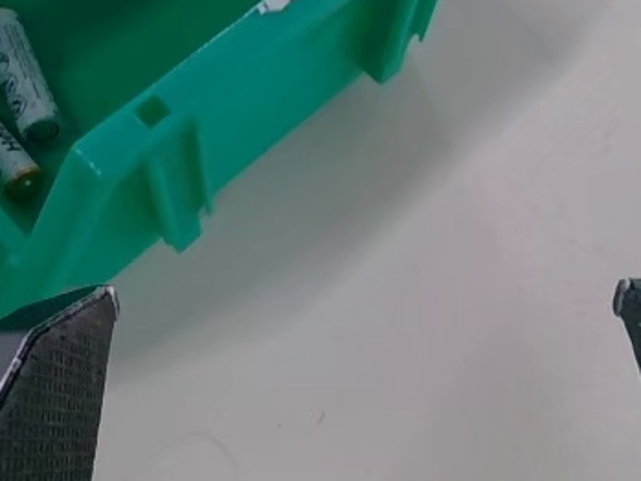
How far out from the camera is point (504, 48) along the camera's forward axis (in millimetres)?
264

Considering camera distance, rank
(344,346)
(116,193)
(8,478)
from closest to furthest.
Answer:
(8,478) → (116,193) → (344,346)

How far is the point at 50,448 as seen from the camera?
7.4cm

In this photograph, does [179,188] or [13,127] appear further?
[13,127]

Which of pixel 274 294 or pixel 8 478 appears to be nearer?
pixel 8 478

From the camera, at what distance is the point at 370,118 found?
0.246 m

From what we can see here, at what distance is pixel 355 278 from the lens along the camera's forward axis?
0.221 m

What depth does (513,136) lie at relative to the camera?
250 millimetres

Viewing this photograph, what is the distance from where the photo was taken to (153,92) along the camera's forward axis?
6.37 inches

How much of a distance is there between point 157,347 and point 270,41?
91 mm

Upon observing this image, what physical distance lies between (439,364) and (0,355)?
15.8 centimetres

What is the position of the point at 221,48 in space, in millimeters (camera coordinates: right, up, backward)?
(-23, 45, -171)

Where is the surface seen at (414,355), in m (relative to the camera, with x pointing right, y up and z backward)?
(0.027, -0.033, -0.213)

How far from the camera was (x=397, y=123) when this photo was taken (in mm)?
246

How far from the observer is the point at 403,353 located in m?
0.213

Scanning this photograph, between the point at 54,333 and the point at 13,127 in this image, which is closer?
the point at 54,333

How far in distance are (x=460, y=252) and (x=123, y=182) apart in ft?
0.358

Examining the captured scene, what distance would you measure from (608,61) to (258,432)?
18.1 centimetres

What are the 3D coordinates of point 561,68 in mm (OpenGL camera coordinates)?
(84, 60, -264)

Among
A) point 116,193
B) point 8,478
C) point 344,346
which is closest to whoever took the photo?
point 8,478

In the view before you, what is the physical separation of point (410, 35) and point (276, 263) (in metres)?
0.090

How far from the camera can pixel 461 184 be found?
0.239 m

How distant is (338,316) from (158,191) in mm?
69
